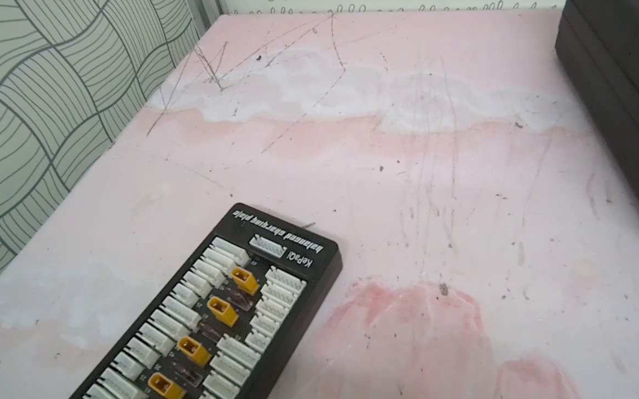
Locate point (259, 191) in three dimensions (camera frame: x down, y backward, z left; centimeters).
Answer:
(-0.4, -23.8, 3.7)

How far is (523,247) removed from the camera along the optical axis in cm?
17.8

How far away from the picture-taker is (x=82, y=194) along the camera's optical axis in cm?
26.6

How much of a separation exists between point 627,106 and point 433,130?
10.4 centimetres

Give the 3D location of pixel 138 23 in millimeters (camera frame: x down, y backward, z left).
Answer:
(-158, -379, 171)

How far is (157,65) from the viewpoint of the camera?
40.5 centimetres

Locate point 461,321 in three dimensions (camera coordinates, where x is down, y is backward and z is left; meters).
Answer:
(0.052, -0.161, -0.065)

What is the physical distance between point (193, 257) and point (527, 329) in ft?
0.528

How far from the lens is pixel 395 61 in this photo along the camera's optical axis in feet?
1.007

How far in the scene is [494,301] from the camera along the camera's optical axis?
163 mm

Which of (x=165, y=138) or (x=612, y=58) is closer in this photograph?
(x=612, y=58)

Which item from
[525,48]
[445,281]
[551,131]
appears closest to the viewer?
[445,281]

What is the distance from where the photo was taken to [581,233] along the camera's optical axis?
0.176 meters

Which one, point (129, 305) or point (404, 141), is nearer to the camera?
point (129, 305)

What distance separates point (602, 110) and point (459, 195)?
0.316 feet

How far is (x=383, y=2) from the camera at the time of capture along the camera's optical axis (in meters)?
0.401

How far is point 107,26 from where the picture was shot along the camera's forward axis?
0.346 metres

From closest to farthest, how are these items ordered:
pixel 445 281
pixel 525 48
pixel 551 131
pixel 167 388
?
pixel 167 388 < pixel 445 281 < pixel 551 131 < pixel 525 48

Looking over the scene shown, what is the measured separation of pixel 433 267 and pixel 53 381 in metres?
0.190

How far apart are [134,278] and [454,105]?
0.229m

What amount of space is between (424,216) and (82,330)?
188mm

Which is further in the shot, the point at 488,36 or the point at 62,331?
the point at 488,36

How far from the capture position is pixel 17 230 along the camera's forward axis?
28.3 centimetres
